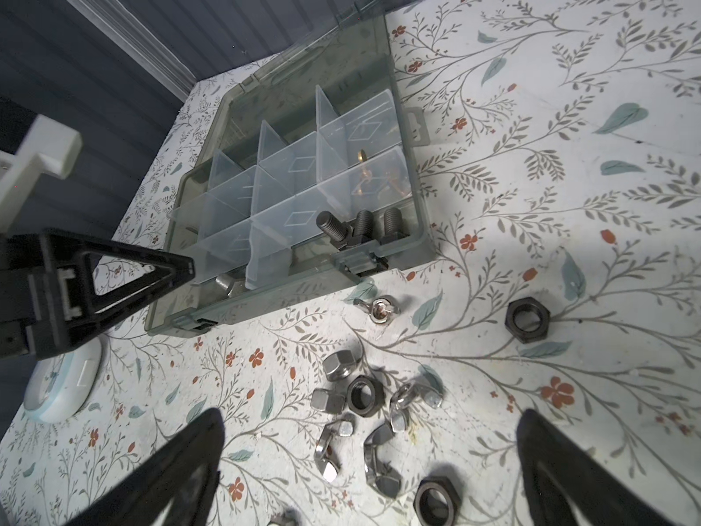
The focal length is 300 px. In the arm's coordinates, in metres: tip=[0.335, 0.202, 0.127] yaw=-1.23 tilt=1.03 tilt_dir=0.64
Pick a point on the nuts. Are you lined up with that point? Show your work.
Nuts: pixel (388, 485)
Where the gripper would land if lowered straight down: (454, 428)
Offset right in the image ≈ -0.044 m
Offset up in the image ≈ -0.030 m
Image right, in the arm's axes = (cos(yaw), sin(yaw)) = (cos(-1.23), sin(-1.23)) = (0.334, -0.942)
Image up, in the arm's axes = (-sin(yaw), cos(yaw)) = (0.942, 0.334)
Move = offset right · image right + offset up · image up = -0.044 · (0.334, -0.942) + (-0.030) · (0.942, 0.334) = (-0.043, 0.031) m
Target = tip + move = (0.335, 0.202) + (-0.043, 0.031) = (0.292, 0.233) m
Distance to move = √((-0.043)² + 0.031²) = 0.053 m
Lined up (within 0.02 m)? 0.053 ≥ 0.02, so no
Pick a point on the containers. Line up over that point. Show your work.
Containers: pixel (292, 293)
Where the gripper would land if lowered straight down: (454, 428)
Offset right in the image ≈ -0.120 m
Offset up in the image ≈ 0.095 m
Image right, in the arm's axes = (cos(yaw), sin(yaw)) = (cos(-1.23), sin(-1.23)) = (0.334, -0.942)
Image up, in the arm's axes = (-sin(yaw), cos(yaw)) = (0.942, 0.334)
Move = offset right · image right + offset up · image up = -0.120 · (0.334, -0.942) + 0.095 · (0.942, 0.334) = (0.049, 0.145) m
Target = tip + move = (0.335, 0.202) + (0.049, 0.145) = (0.384, 0.347) m
Distance to move = √(0.049² + 0.145²) = 0.153 m
Already lined up (within 0.02 m)? 0.153 ≥ 0.02, so no
